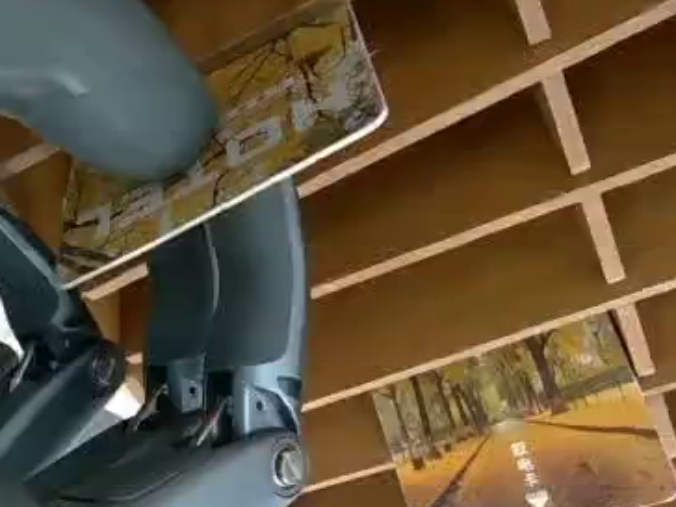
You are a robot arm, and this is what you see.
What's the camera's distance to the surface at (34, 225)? 15.4 cm or so.
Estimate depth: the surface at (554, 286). About 16.9 cm.
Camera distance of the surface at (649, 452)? Estimated at 17.1 cm.
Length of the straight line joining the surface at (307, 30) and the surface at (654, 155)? Roughly 6.4 cm.
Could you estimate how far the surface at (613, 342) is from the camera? I'd say 17.8 cm.
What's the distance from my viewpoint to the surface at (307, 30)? Looks like 13.3 cm.
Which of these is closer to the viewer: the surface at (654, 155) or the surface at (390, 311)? Looks like the surface at (654, 155).
